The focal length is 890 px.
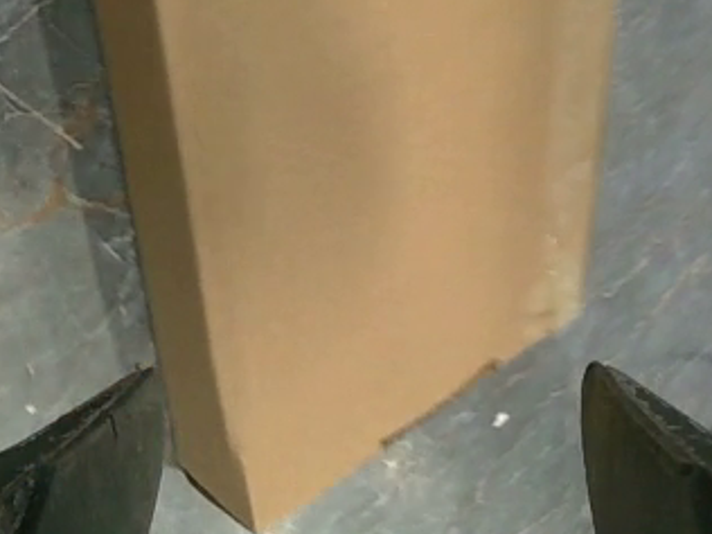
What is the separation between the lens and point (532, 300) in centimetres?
25.6

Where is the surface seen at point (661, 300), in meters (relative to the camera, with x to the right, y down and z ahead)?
(0.145, 0.016, 0.415)

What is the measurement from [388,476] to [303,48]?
0.17 m

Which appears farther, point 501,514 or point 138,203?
point 501,514

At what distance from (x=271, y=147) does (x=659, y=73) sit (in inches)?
8.71

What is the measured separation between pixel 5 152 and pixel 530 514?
0.30 metres

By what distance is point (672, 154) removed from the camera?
37.1cm

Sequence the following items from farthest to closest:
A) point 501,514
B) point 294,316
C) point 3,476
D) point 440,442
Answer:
point 501,514
point 440,442
point 294,316
point 3,476

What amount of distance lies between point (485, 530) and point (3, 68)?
278 millimetres

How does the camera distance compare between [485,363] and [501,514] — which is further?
[501,514]

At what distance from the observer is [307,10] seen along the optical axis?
163 mm

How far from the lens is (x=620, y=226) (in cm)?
35.8

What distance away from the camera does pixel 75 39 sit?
16.9 centimetres

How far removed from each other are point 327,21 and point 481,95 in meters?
0.05

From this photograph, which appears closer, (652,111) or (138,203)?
(138,203)

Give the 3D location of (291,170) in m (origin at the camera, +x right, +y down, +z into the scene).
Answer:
(-0.012, -0.019, 0.174)

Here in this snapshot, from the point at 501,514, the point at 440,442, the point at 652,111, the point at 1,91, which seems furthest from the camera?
the point at 501,514

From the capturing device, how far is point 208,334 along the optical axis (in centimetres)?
17.8

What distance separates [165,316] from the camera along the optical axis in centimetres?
19.2

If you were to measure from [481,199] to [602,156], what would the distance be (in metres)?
0.13

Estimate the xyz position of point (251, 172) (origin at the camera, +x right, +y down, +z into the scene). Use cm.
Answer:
(-2.0, -1.8, 16.8)

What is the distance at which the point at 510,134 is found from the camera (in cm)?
21.9

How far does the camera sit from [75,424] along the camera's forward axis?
11.6 cm
